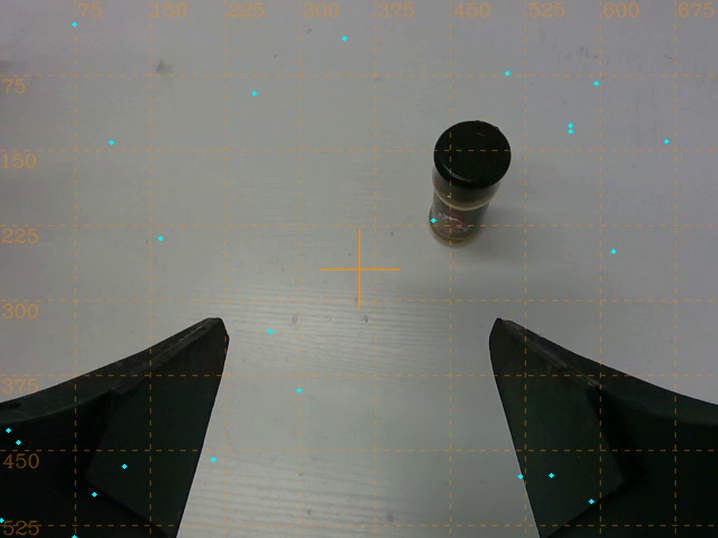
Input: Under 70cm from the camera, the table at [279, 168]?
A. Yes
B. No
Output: A
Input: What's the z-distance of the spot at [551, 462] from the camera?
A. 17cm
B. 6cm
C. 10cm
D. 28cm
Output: C
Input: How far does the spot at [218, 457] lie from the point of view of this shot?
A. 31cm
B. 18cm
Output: A
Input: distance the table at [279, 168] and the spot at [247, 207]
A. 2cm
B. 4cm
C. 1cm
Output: B
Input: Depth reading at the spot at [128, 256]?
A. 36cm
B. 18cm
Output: A
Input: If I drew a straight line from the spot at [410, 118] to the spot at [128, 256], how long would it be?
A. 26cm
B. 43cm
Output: A
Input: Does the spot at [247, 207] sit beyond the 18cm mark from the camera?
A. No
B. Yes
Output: B
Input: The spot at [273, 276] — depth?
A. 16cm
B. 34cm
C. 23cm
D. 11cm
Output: B
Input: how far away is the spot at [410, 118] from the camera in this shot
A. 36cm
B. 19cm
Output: A
